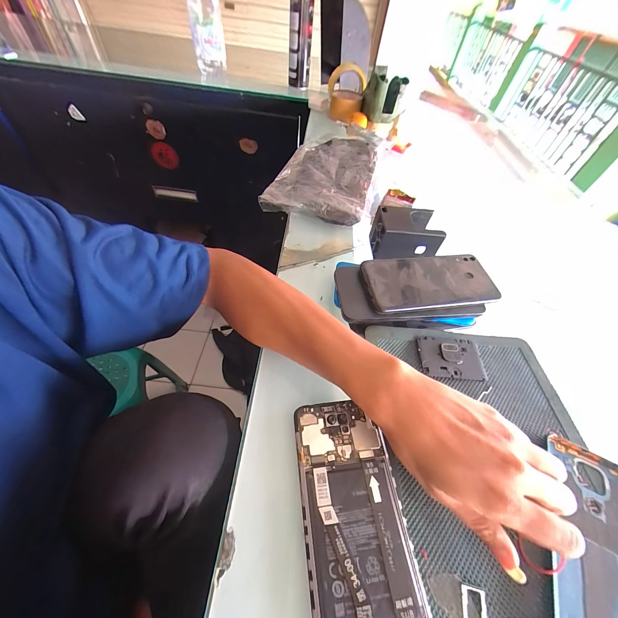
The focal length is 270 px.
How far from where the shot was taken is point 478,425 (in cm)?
18.4

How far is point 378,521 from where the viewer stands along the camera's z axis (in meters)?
0.19

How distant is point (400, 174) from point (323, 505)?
2.217 ft

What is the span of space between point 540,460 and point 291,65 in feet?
3.44

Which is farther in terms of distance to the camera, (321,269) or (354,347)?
(321,269)

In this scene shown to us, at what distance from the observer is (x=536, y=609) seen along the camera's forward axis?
0.585ft

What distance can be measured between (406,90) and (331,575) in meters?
0.80

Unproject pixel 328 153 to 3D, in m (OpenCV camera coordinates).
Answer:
(0.037, -0.298, 0.511)

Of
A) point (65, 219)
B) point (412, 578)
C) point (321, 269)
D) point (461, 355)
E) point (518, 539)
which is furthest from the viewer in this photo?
point (321, 269)

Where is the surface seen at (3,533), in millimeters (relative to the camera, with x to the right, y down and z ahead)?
(-260, 191, 227)

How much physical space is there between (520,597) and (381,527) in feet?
0.33

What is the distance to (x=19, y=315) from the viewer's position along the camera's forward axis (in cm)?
21.2

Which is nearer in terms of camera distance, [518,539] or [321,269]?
[518,539]

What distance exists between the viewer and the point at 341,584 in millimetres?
173

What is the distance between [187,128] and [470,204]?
952mm

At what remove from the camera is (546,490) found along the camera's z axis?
17.4cm

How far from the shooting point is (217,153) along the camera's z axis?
905mm

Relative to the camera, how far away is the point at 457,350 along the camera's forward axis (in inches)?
11.32

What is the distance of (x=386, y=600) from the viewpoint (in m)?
0.17

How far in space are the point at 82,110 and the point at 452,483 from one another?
1.26 meters

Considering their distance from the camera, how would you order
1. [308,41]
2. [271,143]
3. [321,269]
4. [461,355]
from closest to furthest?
[461,355] → [321,269] → [308,41] → [271,143]

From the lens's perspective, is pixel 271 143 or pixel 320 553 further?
pixel 271 143

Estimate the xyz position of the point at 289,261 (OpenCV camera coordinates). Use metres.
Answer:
(-0.026, -0.065, 0.364)
